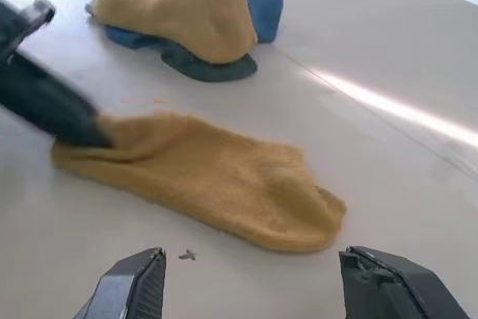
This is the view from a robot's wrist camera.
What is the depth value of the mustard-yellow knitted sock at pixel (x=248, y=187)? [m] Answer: ~0.241m
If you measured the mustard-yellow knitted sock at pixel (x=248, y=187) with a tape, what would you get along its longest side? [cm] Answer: ~15.0cm
